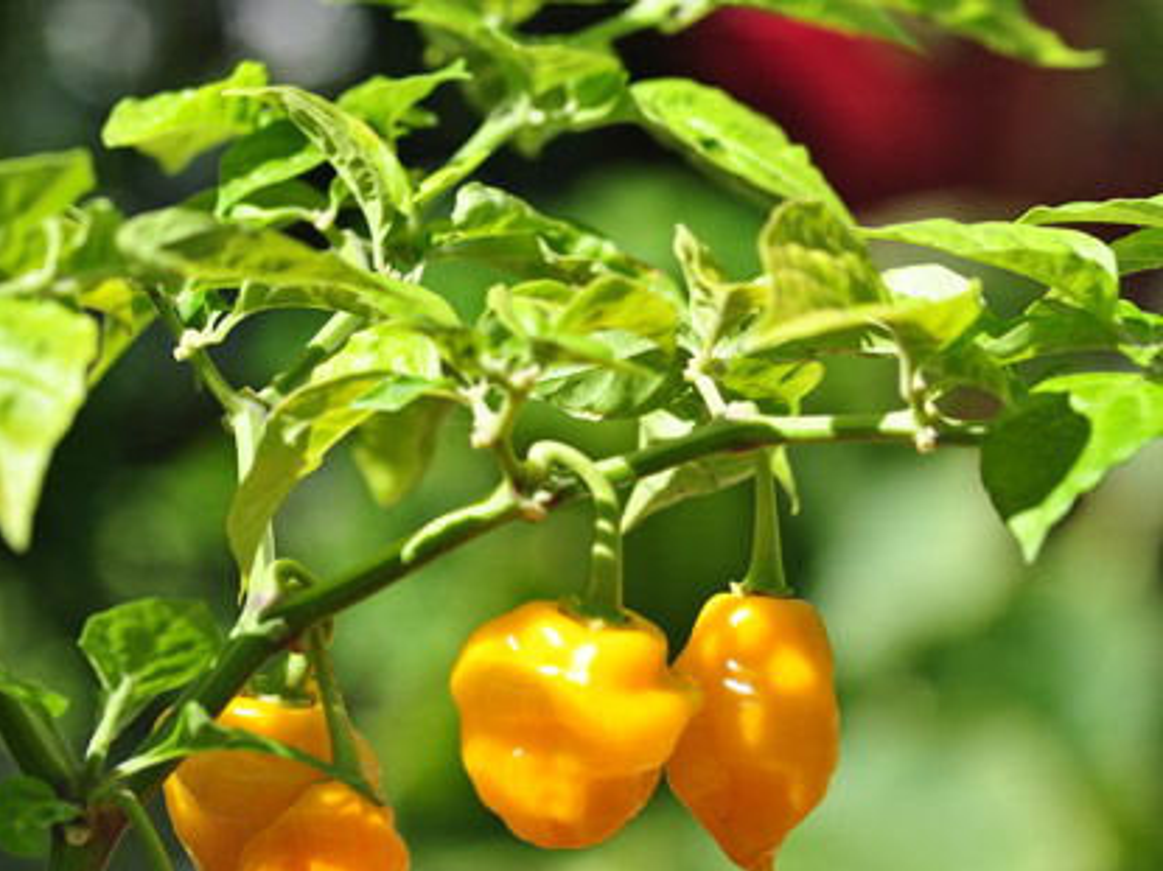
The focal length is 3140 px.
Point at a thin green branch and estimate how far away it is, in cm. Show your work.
Location: (505, 513)
Opposite edges: (135, 782), (976, 429)
Span in the image = sqrt((976 - 135)**2 + (782 - 429)**2) = 912 px
Real span ~ 12.9 cm
Depth = focal length * real span / span in the image = 3140 * 12.9 / 912 = 44.4 cm
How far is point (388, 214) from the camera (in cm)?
48.2
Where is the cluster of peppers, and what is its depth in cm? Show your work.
Location: (648, 709)
Opposite edges: (463, 721), (833, 698)
Span in the image = sqrt((833 - 463)**2 + (721 - 698)**2) = 371 px
Real span ~ 5.5 cm
Depth = focal length * real span / span in the image = 3140 * 5.5 / 371 = 46.5 cm
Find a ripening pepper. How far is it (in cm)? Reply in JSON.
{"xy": [758, 723], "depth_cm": 47.0}
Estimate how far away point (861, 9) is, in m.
0.567
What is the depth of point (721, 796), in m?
0.472
